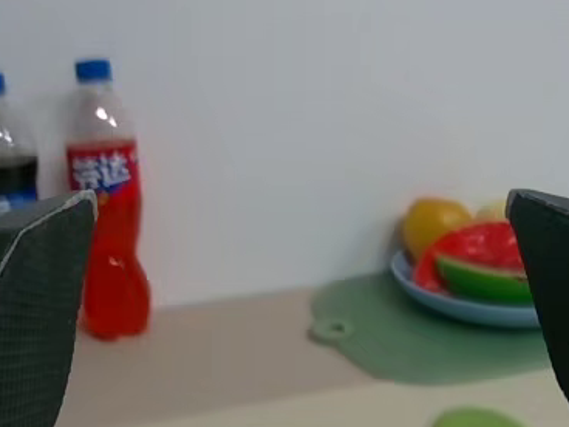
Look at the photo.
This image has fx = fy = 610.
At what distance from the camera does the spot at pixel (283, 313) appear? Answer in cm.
~59.6 cm
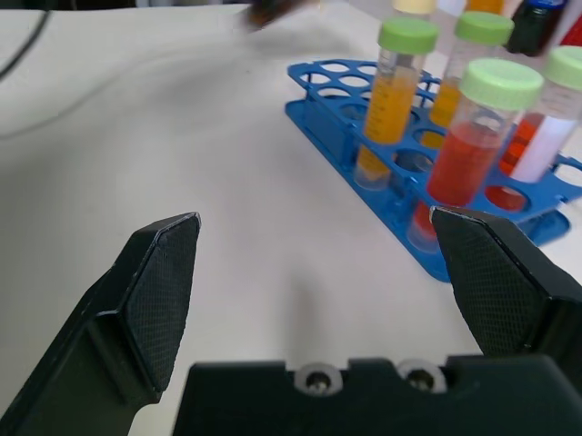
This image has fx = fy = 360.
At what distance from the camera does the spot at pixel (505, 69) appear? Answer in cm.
~16.5 cm
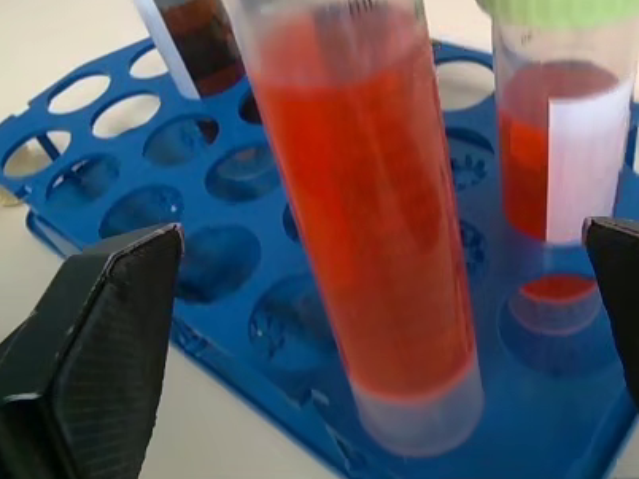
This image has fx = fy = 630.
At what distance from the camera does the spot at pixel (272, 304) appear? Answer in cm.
~16.4 cm
